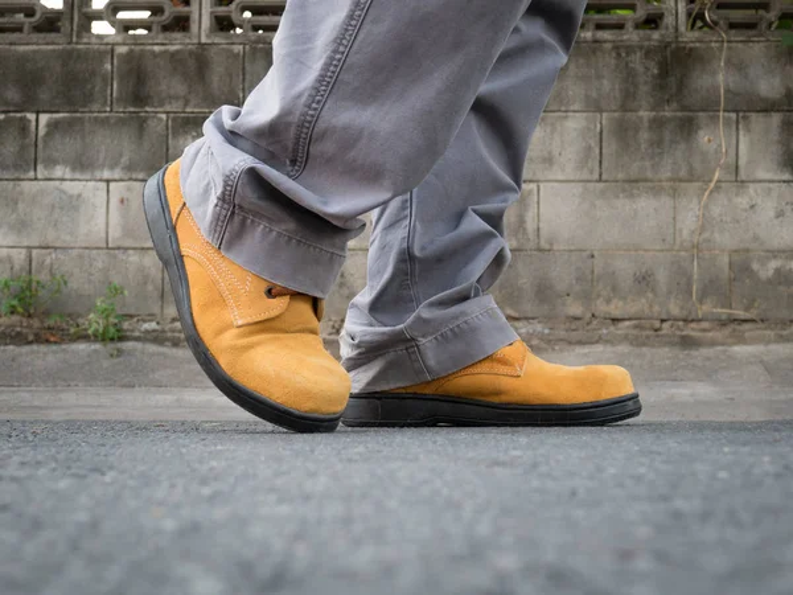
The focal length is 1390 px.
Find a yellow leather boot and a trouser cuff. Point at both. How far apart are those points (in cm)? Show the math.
Yellow leather boot: at (504, 394), depth ≈ 139.7 cm
Trouser cuff: at (432, 353), depth ≈ 137.7 cm
Offset across the image ≈ 8.3 cm
Depth offset = 139.7 - 137.7 = 2.0 cm
Straight-line distance = √(offset across the image² + depth offset²) = √(8.3² + 2.0²) = 8.5 cm
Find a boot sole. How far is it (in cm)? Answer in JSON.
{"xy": [481, 411], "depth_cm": 139.9}
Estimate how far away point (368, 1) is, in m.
1.174
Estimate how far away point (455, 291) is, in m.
1.368
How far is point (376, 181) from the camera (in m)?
1.209
